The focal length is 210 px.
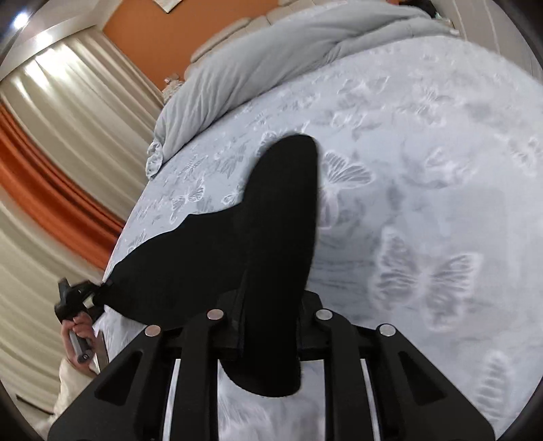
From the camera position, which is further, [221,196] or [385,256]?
[221,196]

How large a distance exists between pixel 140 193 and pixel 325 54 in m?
1.66

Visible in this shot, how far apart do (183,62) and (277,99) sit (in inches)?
68.73

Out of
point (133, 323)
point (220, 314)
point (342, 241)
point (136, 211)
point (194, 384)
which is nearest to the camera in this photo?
point (194, 384)

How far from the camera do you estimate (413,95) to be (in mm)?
275

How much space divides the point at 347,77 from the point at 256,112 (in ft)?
1.04

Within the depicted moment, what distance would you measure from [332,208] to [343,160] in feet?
0.28

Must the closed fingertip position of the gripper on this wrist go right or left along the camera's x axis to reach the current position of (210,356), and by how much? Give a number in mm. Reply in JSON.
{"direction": "left", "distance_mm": 21}

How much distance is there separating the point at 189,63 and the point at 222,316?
7.511 ft

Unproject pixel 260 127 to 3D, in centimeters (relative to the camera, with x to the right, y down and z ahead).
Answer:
(-2.5, -25.0, 52.4)

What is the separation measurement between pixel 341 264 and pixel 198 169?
533mm

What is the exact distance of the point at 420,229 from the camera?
170 mm

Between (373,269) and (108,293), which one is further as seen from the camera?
(108,293)

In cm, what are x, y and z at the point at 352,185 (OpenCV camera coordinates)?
(10.7, -4.5, 25.1)

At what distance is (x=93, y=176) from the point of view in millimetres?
1147

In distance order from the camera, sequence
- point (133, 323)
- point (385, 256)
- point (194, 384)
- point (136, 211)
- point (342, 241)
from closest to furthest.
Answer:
point (194, 384) → point (385, 256) → point (342, 241) → point (133, 323) → point (136, 211)

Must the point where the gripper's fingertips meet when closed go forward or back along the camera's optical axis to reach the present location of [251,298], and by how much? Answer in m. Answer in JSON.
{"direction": "back", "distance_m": 0.042}

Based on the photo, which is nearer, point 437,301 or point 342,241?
point 437,301

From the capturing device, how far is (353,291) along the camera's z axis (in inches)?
7.09

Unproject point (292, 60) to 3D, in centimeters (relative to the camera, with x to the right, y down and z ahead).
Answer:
(8.5, -59.7, 60.7)

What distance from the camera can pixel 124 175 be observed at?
140.1cm

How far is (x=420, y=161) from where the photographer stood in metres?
0.21

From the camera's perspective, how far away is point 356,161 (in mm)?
270

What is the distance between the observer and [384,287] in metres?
0.17

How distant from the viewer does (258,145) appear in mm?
465

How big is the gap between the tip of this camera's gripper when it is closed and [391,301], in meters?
0.12

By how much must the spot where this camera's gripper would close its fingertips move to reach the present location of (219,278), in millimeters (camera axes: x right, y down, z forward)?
(-72, 46, 152)
